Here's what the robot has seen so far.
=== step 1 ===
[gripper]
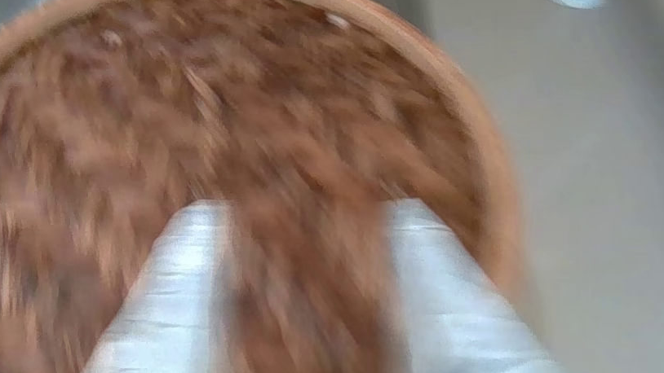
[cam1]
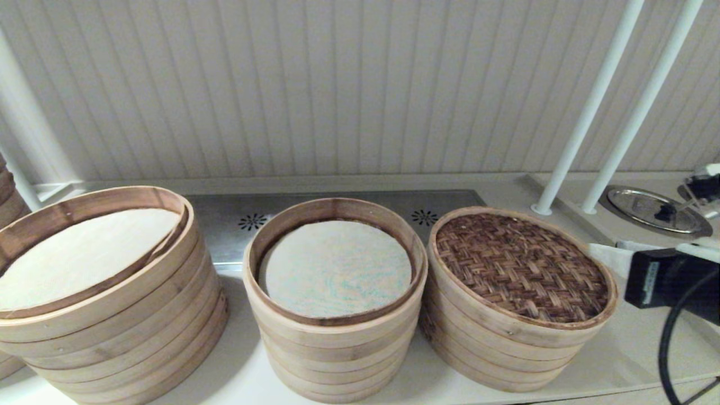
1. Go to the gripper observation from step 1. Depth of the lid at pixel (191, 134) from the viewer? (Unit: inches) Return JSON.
{"answer_in": 9.0}
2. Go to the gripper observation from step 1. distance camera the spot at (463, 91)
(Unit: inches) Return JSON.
{"answer_in": 10.4}
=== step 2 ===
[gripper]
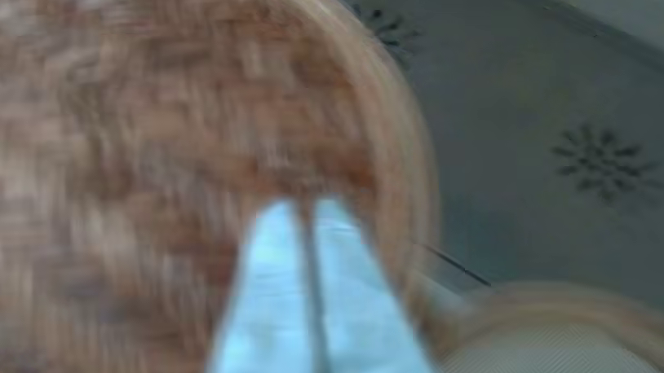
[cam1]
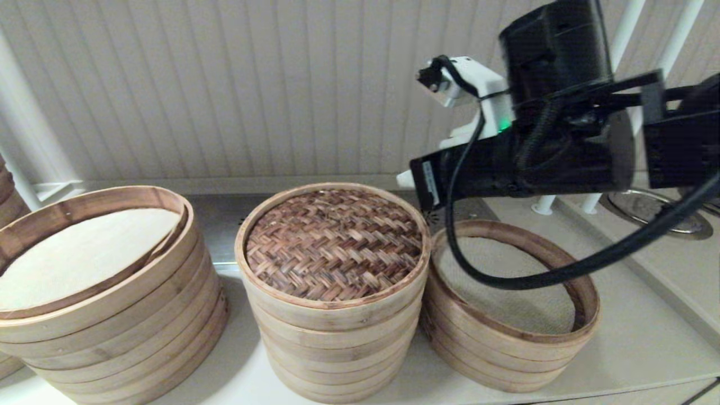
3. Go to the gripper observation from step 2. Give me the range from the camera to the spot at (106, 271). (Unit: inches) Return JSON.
{"answer_in": 5.7}
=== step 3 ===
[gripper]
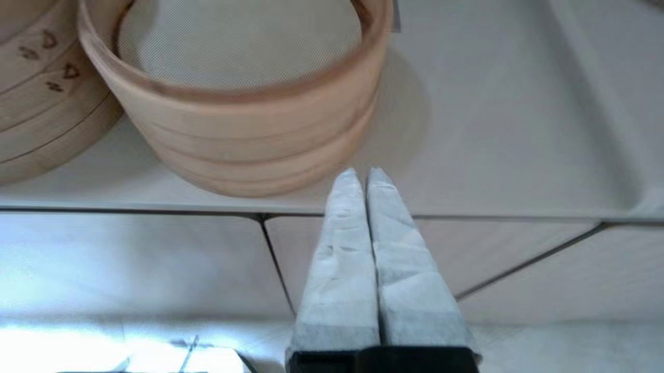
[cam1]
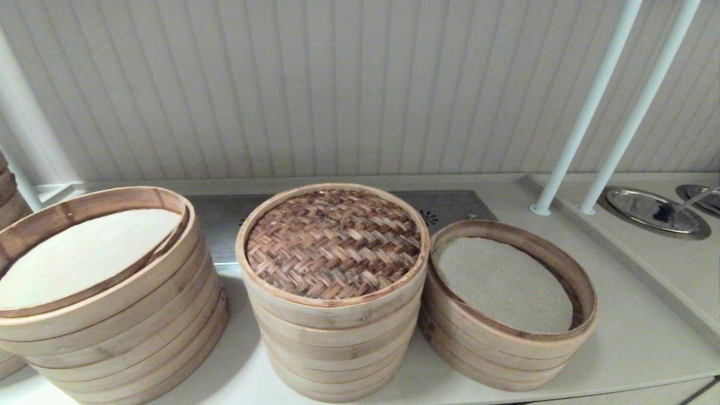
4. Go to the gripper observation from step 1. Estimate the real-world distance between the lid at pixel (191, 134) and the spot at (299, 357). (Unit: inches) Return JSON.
{"answer_in": 4.3}
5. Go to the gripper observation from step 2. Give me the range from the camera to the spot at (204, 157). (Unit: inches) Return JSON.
{"answer_in": 6.4}
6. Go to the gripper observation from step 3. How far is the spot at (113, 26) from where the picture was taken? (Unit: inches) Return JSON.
{"answer_in": 11.1}
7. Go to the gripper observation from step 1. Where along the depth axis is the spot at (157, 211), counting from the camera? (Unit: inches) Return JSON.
{"answer_in": 8.2}
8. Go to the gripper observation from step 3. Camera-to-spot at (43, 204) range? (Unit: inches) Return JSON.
{"answer_in": 12.0}
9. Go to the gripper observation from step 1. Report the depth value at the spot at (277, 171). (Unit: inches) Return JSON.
{"answer_in": 8.8}
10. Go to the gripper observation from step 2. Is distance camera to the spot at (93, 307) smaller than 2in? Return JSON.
{"answer": false}
